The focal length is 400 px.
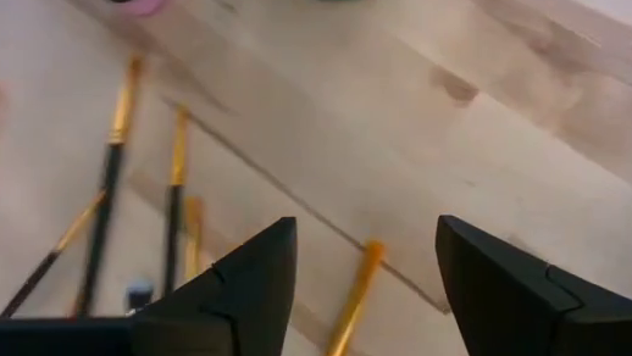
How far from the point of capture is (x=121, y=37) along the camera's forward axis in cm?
20.6

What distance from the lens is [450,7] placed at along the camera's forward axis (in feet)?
0.570

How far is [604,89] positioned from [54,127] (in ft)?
0.851

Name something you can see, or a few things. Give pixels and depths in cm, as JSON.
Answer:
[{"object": "orange-ferruled brush", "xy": [350, 311], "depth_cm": 16.8}]

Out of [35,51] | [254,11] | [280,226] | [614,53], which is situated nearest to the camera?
[280,226]

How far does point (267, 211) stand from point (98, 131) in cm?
9.7

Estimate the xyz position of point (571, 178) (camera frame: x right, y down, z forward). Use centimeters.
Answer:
(10.5, 0.0, 15.7)

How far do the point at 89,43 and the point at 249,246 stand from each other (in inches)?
7.14

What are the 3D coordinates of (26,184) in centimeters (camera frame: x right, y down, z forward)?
(-14.6, 0.3, 20.8)

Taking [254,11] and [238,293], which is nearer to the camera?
[238,293]

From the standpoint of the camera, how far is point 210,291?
0.067 m

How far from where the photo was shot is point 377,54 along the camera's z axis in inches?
7.03

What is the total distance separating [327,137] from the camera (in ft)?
0.588

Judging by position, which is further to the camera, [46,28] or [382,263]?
[46,28]

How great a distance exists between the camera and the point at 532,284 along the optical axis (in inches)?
2.61

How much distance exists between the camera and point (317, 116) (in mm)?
181

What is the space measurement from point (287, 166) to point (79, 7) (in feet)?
0.471

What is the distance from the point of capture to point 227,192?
0.186 meters
